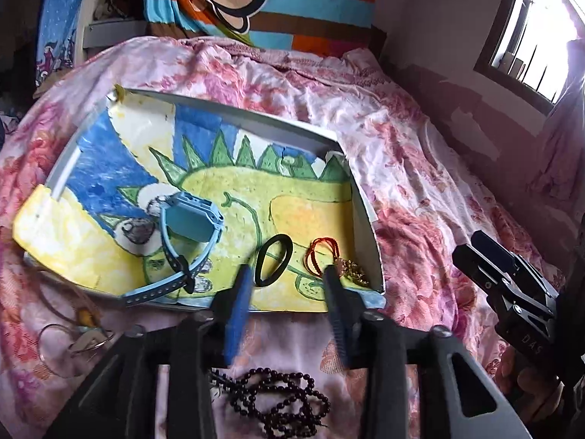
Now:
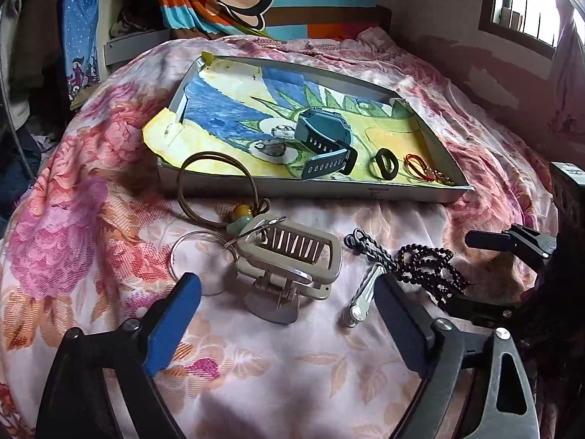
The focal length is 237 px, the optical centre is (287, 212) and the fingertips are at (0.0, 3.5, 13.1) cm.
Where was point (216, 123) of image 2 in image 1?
[95, 191]
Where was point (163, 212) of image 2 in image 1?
[36, 295]
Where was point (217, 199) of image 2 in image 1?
[73, 293]
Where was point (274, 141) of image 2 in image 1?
[145, 220]
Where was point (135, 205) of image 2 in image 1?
[23, 278]
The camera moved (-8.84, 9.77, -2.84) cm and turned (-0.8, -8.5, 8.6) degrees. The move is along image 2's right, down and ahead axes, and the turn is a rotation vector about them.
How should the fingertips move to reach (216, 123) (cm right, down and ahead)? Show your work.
Same point in image 1: (95, 191)
Lens distortion: too large to triangulate
Depth by eye ~ 23.0 cm
Right of the camera ~ -7.5 cm
Down from the camera ~ -9.4 cm
Offset = (right, down, depth) - fingertips = (-7.5, -9.4, 23.0) - (0.0, 3.5, 13.1) = (-7.5, -12.9, 9.9) cm
Is that point where the fingertips would close? no
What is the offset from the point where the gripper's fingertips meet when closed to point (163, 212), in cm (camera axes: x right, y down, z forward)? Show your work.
Same point in image 1: (36, 295)
Lens distortion: too large to triangulate
Depth by eye ~ 15.7 cm
Right of the camera ~ -9.2 cm
Down from the camera ~ 0.0 cm
Offset = (right, down, depth) - fingertips = (-9.2, 0.0, 15.7) - (0.0, 3.5, 13.1) = (-9.2, -3.5, 2.6) cm
Is that point where the fingertips would close? no
